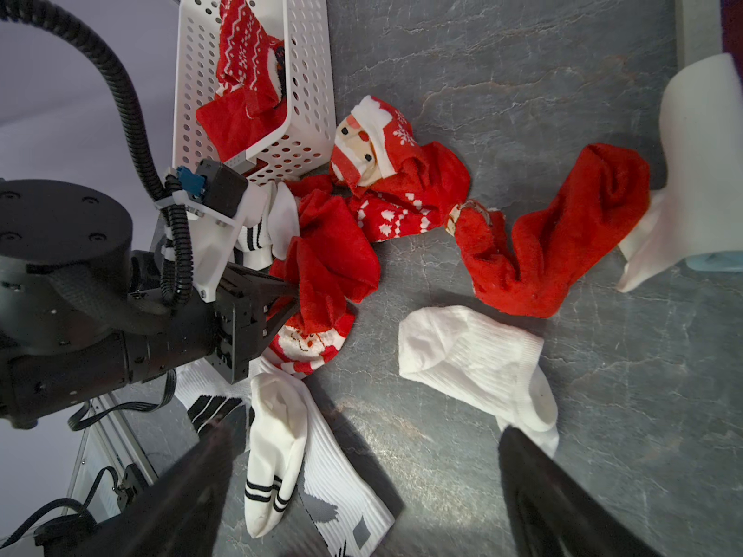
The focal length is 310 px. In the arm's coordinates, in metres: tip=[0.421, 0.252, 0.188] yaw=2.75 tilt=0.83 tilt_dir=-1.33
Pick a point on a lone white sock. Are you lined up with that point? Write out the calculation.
Lone white sock: pixel (469, 357)
Spot straight below the gripper: (480, 382)
Error right in the image ≈ -0.007 m
Error up in the image ≈ 0.015 m
Image right, in the arm's axes = (cos(yaw), sin(yaw)) = (cos(2.75), sin(2.75)) = (-0.924, 0.382)
Image up, in the arm's axes = (-sin(yaw), cos(yaw)) = (-0.382, -0.924)
Move = error right × image right + error up × image up = -0.007 × (-0.924, 0.382) + 0.015 × (-0.382, -0.924) = (0.001, -0.017) m
New position = tip + move = (0.421, 0.252) + (0.001, -0.017) = (0.422, 0.235) m
Length of the move = √(0.001² + (-0.017)²) = 0.017 m
Lined up (within 0.02 m)? 0.017 < 0.02, so yes
